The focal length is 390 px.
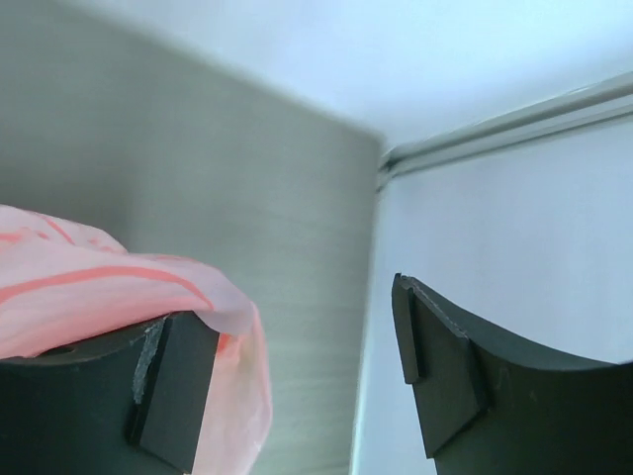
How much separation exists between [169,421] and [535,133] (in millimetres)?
420

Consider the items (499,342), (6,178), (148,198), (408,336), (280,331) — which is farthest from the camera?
(280,331)

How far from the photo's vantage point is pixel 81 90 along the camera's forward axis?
315mm

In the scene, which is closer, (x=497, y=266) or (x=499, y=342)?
(x=499, y=342)

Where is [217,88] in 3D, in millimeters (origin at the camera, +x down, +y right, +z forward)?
(-147, -100, 382)

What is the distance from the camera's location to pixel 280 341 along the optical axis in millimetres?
406

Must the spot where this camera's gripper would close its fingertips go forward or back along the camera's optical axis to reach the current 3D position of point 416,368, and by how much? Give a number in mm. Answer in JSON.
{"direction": "back", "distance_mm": 26}

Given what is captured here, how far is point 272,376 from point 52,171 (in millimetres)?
272

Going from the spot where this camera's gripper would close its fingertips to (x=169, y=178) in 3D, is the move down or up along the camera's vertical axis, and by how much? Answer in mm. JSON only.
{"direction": "up", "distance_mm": 71}

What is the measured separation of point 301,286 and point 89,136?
0.801 ft

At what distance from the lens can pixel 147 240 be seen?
33.8cm

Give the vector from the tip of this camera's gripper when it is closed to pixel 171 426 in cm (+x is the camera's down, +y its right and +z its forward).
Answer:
(2.9, -3.4, -5.4)

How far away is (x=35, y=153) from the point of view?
11.64 inches

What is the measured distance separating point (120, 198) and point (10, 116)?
0.094 m

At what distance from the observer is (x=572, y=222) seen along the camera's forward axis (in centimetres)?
35.9

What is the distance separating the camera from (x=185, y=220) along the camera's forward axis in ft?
1.174

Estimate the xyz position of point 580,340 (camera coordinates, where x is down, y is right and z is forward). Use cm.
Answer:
(9.1, 22.9, 33.5)

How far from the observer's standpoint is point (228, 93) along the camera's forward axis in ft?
1.278

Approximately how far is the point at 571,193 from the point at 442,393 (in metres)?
0.347

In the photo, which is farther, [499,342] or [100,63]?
[100,63]

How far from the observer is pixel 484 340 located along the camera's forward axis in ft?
0.272

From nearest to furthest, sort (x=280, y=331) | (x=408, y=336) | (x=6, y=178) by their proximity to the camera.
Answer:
(x=408, y=336) < (x=6, y=178) < (x=280, y=331)

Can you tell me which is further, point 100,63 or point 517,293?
point 517,293

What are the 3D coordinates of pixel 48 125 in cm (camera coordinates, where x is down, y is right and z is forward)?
(-8.8, -21.2, 30.2)

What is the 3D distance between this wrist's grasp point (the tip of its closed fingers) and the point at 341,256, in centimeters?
31.1

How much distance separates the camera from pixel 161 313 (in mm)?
101

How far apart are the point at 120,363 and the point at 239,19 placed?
32.9cm
